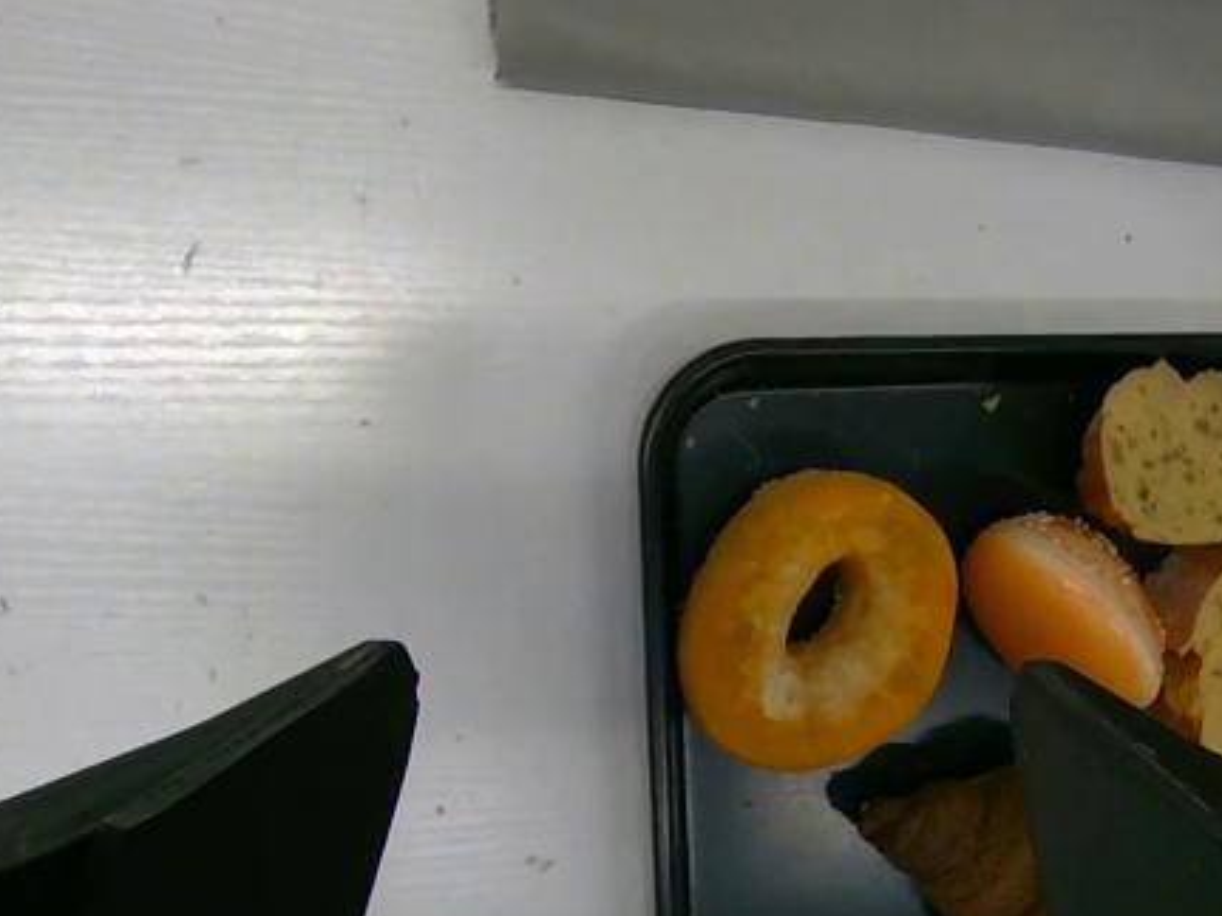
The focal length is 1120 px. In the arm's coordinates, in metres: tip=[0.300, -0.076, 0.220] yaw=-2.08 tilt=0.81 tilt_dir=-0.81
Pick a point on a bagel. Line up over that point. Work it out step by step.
Bagel: pixel (786, 707)
Going straight down, the gripper lands at: (533, 527)
Gap right in the picture ≈ 0.072 m
Gap up in the picture ≈ -0.054 m
Picture right, in the arm's axes = (cos(yaw), sin(yaw)) = (cos(-2.08), sin(-2.08)) = (-0.487, -0.873)
Picture up, in the arm's axes = (-sin(yaw), cos(yaw)) = (0.873, -0.487)
Move = gap right × picture right + gap up × picture up = 0.072 × (-0.487, -0.873) + (-0.054) × (0.873, -0.487) = (-0.082, -0.037) m
Goal = tip + move = (0.300, -0.076) + (-0.082, -0.037) = (0.218, -0.113) m
Length of the move = √((-0.082)² + (-0.037)²) = 0.090 m
Lined up before the move (within 0.02 m)? 0.090 ≥ 0.02, so no
